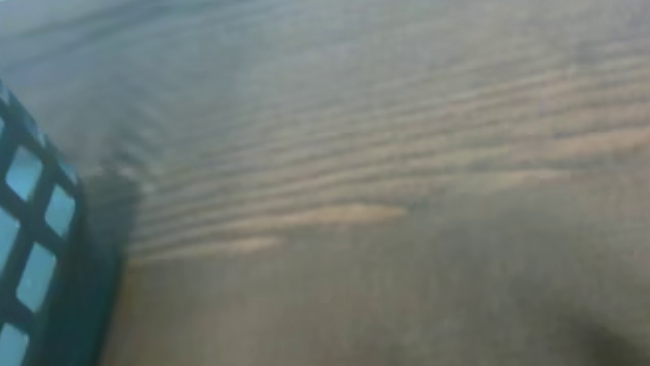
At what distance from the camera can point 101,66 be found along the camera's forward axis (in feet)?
1.583

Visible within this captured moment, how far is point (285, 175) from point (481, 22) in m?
0.137

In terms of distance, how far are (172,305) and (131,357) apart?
0.091 ft

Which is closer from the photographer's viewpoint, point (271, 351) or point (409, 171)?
point (271, 351)

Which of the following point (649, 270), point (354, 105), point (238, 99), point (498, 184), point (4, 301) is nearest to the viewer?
point (649, 270)

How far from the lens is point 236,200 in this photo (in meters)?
0.336

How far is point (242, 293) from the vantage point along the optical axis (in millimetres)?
295

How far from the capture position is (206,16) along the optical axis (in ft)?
1.553

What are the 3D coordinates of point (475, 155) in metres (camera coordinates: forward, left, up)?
(0.293, -0.070, 0.013)

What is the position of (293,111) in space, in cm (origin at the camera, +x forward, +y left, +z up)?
(36.6, 1.6, 3.8)

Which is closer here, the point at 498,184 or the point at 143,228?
the point at 498,184

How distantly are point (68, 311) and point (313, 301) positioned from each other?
0.330 ft

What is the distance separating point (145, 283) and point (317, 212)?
8.9 centimetres

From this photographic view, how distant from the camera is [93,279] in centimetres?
31.0

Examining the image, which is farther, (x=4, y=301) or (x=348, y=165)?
(x=348, y=165)

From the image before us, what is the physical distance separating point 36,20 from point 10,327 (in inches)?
15.04

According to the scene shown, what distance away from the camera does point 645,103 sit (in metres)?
0.272

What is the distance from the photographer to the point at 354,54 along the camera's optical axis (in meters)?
0.379

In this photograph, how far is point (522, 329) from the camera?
8.92 inches

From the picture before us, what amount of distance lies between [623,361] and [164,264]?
0.218 meters

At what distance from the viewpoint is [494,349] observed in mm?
227

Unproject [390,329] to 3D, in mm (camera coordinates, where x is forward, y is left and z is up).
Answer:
(251, -26, -58)

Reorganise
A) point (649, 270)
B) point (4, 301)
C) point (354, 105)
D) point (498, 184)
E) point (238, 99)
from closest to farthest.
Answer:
point (649, 270) → point (4, 301) → point (498, 184) → point (354, 105) → point (238, 99)
